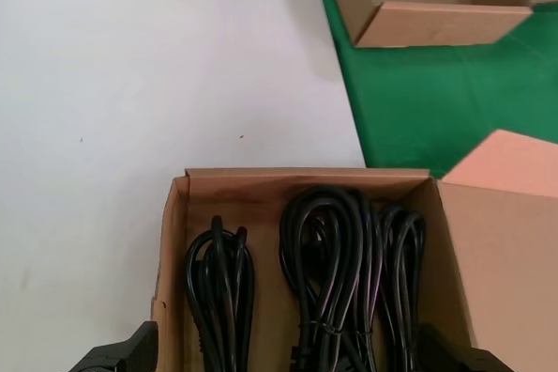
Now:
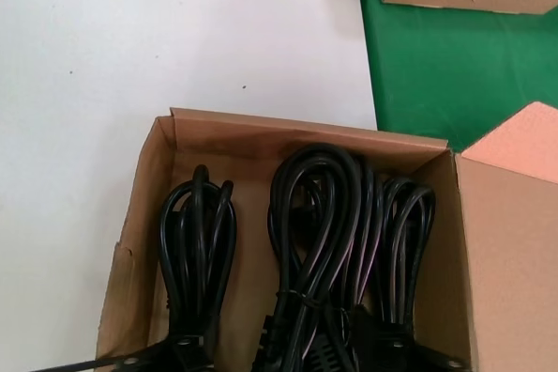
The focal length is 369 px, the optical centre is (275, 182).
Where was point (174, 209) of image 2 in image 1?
[197, 258]
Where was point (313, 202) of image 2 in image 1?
[319, 237]
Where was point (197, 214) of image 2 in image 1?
[219, 262]
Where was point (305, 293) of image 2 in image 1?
[324, 322]
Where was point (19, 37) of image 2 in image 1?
[29, 112]
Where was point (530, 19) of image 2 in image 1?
[482, 49]
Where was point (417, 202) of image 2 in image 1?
[410, 228]
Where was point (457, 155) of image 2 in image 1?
[438, 181]
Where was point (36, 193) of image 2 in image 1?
[61, 257]
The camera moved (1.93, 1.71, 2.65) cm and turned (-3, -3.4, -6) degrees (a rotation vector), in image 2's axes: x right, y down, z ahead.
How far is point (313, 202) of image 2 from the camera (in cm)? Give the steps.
In image 1: (319, 237)
Lens distortion: small
Corrected for the turn = (319, 237) rotated by (3, 3.4, 6) degrees = (336, 223)
Parallax in x = 336 - 313 = 23 px
Pixels from centre = 336 - 275 = 61 px
Depth = (focal length * move right - pixels from centre * move ahead) / parallax = (369 * 1.93 - 61 * 2.65) / 23 = (712.17 - 161.65) / 23 = 550.52 / 23 = 23.9 cm
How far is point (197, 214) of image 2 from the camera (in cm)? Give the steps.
In image 1: (219, 262)
Lens distortion: small
Corrected for the turn = (219, 262) rotated by (3, 3.4, 6) degrees = (235, 236)
Parallax in x = 235 - 197 = 38 px
Pixels from centre = 235 - 275 = -40 px
Depth = (focal length * move right - pixels from centre * move ahead) / parallax = (369 * 1.93 - (-40) * 2.65) / 38 = (712.17 - (-106)) / 38 = 818.17 / 38 = 21.5 cm
